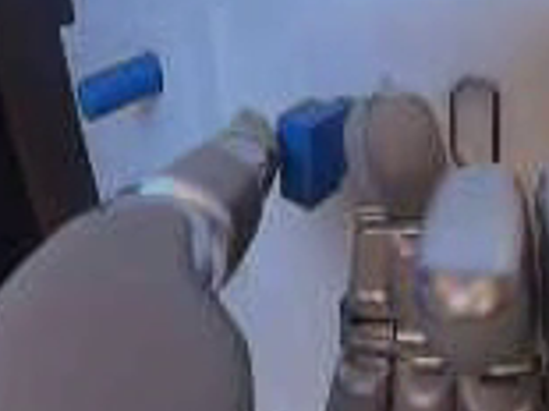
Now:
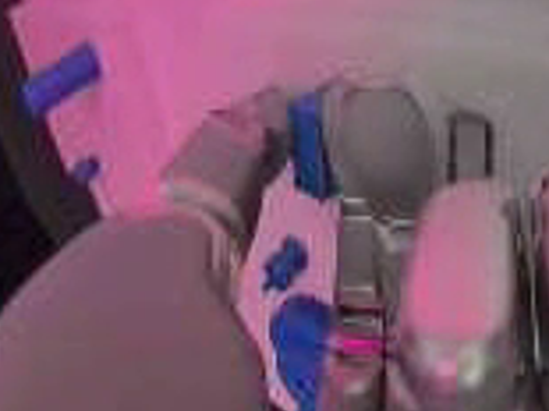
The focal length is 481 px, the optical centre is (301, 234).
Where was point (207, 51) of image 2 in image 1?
[298, 51]
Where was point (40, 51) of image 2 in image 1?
[91, 59]
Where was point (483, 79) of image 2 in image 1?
out of view
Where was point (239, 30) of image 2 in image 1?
[343, 22]
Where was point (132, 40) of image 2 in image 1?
[206, 45]
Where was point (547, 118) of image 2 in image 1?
out of view
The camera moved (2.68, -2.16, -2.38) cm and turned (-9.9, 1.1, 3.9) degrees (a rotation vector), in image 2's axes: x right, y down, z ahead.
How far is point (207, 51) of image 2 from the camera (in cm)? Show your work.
Same point in image 1: (298, 51)
Lens distortion: too large to triangulate
Estimated depth ≈ 17.1 cm
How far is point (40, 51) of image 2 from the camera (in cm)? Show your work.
Same point in image 1: (91, 59)
Lens distortion: too large to triangulate
Estimated depth ≈ 25.9 cm
